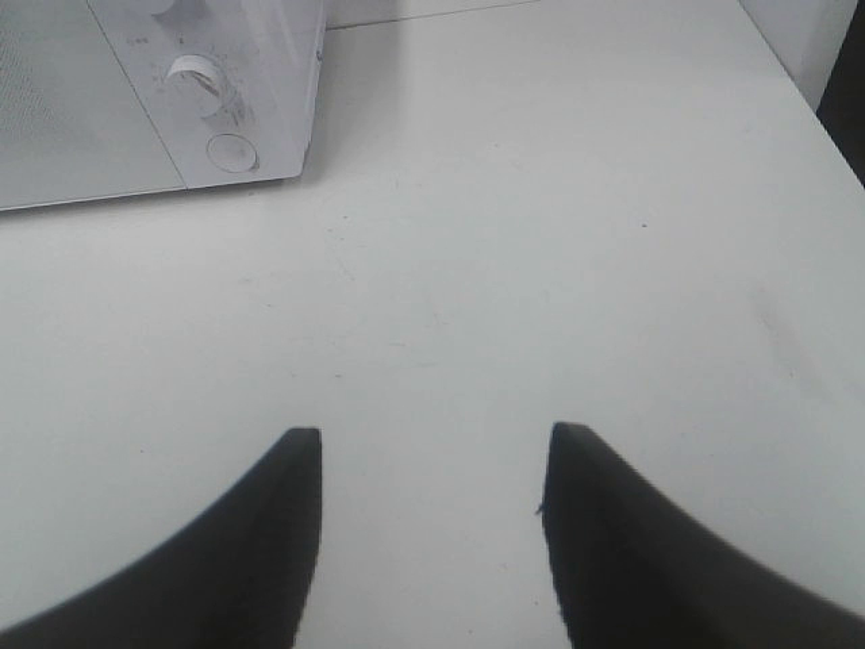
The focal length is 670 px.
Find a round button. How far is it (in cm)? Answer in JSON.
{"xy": [233, 154], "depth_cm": 50.9}
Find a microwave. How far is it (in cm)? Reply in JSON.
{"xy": [130, 95], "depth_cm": 46.7}
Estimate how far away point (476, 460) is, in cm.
37.7
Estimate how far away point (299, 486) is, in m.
0.100
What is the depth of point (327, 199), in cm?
53.2
